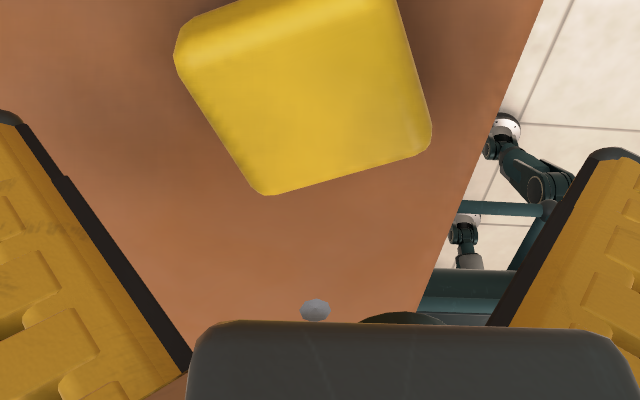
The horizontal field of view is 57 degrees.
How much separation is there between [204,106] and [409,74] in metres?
0.045

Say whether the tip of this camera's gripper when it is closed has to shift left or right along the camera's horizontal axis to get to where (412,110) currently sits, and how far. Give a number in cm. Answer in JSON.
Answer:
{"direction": "right", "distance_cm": 2.2}

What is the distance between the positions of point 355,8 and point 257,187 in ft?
0.173

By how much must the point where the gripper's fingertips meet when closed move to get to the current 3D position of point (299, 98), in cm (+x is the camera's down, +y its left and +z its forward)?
(-1.7, 0.3, -0.5)

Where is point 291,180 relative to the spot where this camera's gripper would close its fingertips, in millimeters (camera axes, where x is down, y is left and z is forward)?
(0, 6, 13)

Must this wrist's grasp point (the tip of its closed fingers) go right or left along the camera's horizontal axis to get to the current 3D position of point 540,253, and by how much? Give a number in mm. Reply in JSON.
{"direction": "right", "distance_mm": 40}

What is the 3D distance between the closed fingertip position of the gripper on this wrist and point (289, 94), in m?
0.020

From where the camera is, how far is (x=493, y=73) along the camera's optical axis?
0.145 metres

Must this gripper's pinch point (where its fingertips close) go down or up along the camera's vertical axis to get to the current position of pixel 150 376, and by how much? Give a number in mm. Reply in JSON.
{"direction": "down", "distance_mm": 28}

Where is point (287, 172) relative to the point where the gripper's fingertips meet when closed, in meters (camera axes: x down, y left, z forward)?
(-0.002, 0.006, 0.011)

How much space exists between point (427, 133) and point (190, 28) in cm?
5.8

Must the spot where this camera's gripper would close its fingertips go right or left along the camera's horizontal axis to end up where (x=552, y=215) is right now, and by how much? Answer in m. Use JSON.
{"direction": "right", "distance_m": 0.045}

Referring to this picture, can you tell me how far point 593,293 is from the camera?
0.309ft

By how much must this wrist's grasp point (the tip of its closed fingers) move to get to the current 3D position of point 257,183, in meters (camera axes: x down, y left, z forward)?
(0.000, 0.014, 0.014)

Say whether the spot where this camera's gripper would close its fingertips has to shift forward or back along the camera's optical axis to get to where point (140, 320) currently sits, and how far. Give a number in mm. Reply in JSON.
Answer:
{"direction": "back", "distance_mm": 45}

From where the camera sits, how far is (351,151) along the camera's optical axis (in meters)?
0.137

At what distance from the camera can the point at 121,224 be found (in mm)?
180

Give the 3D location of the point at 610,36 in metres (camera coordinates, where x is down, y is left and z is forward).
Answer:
(-0.284, -0.504, 1.020)

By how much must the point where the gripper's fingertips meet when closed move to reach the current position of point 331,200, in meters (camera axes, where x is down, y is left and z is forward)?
(0.004, -0.005, 0.045)

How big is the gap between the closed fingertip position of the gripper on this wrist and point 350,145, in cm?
1.3
